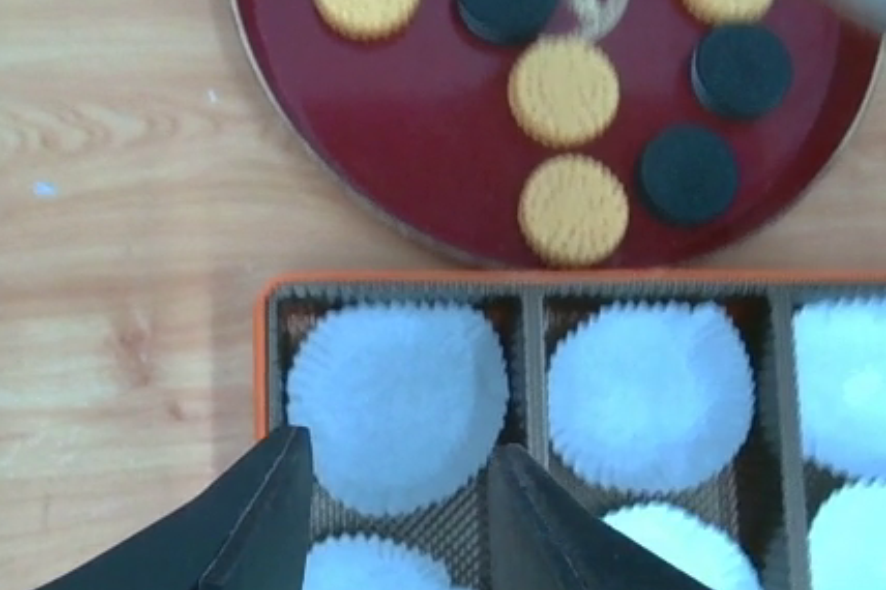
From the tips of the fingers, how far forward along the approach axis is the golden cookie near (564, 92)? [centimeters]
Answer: 26.1 centimetres
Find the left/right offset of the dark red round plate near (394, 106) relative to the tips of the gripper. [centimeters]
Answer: left by 0.7 centimetres
